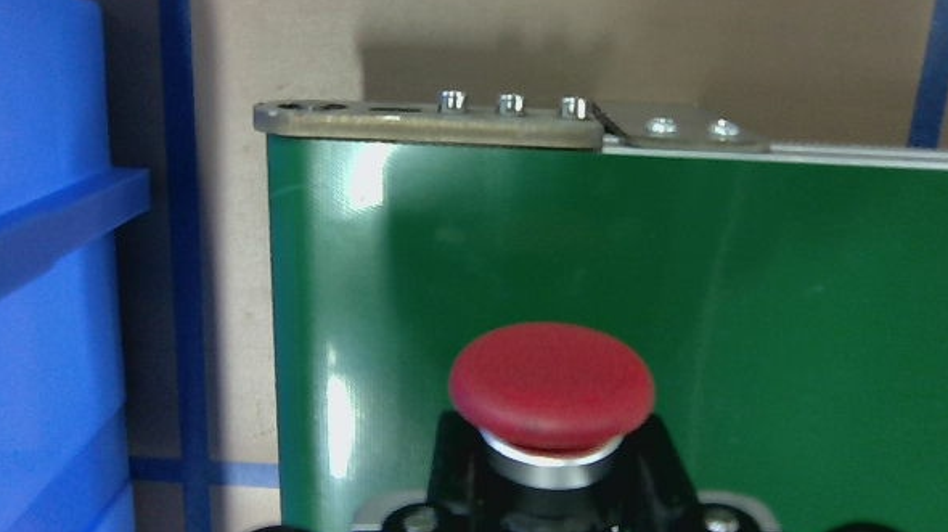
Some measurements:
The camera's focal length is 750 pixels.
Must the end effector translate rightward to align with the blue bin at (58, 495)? no
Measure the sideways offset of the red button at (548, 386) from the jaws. left by 0.004m
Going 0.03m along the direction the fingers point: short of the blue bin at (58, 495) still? yes
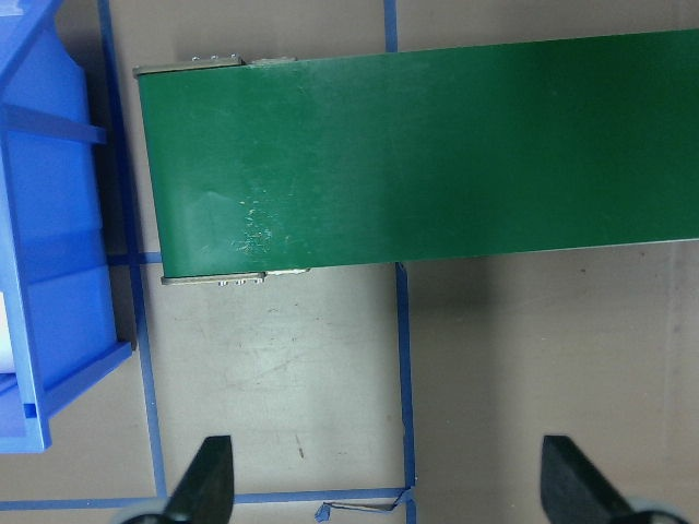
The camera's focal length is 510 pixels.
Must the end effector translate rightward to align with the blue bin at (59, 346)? no
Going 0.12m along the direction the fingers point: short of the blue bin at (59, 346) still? yes
